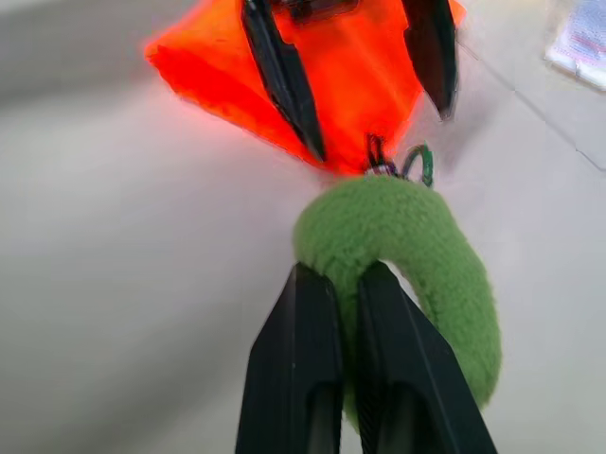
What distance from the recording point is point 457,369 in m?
0.062

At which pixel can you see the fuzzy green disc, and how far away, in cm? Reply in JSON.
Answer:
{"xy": [417, 256], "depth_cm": 8.7}

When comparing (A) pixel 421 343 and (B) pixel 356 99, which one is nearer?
(A) pixel 421 343

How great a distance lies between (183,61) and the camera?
0.628 ft

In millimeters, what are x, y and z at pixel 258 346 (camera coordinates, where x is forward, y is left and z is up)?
(66, 7, -21)

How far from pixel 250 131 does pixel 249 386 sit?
173mm

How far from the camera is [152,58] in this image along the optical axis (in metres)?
0.195

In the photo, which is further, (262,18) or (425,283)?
(262,18)

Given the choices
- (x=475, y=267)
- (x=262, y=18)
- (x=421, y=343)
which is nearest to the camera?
(x=421, y=343)

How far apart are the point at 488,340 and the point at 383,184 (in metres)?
0.044

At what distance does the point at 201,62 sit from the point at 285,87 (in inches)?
2.30

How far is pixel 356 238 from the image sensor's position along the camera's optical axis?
8.1cm

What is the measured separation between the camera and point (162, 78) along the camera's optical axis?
220 mm

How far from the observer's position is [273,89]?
0.163 m

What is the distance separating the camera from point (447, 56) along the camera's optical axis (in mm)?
165

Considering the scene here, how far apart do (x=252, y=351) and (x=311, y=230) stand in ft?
0.100

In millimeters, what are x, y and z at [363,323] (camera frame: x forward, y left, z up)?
(69, -12, -18)

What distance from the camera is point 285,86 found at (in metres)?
0.158
